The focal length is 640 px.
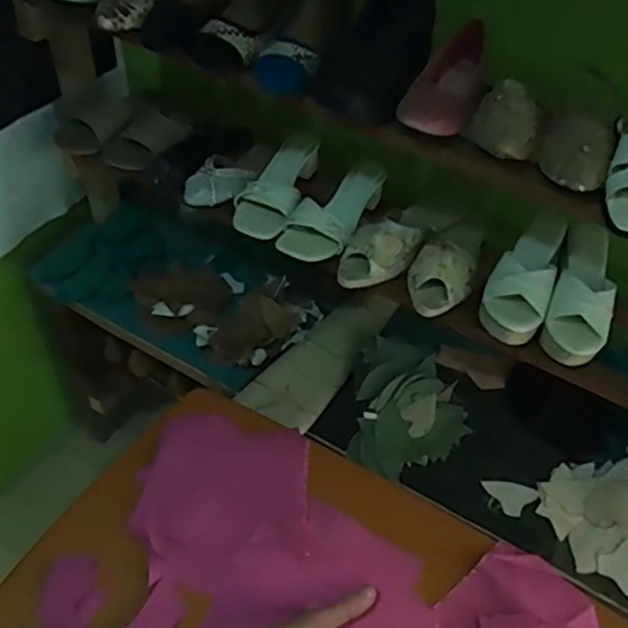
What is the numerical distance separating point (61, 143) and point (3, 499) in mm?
906

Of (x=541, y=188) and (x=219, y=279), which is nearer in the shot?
(x=541, y=188)

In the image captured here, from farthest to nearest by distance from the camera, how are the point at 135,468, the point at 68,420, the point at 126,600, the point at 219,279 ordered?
1. the point at 68,420
2. the point at 219,279
3. the point at 135,468
4. the point at 126,600

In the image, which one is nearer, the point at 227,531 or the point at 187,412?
the point at 227,531

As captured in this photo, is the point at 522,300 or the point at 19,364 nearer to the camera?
the point at 522,300

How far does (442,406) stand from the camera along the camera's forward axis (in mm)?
1044

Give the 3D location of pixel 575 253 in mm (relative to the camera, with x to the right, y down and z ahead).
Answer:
(355, -81, 896)

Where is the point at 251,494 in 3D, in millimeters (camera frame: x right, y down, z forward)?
(-82, 234, 820)

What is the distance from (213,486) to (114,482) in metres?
0.126

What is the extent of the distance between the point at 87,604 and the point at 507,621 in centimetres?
48.7

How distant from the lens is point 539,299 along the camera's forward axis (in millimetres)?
844

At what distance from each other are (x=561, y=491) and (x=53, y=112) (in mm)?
1054

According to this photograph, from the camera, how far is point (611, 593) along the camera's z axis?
90.1cm

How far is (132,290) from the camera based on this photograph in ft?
3.896

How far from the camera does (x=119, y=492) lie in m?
0.802

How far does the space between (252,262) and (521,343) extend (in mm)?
577

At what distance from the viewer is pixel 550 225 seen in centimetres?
92.9

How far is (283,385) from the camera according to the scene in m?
1.019

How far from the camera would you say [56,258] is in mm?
1223

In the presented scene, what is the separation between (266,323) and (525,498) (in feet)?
1.624

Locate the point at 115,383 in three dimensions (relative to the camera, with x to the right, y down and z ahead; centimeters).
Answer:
(-43.7, 15.5, 139.9)

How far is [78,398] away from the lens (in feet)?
4.798

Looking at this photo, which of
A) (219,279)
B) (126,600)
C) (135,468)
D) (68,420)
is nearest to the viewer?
(126,600)
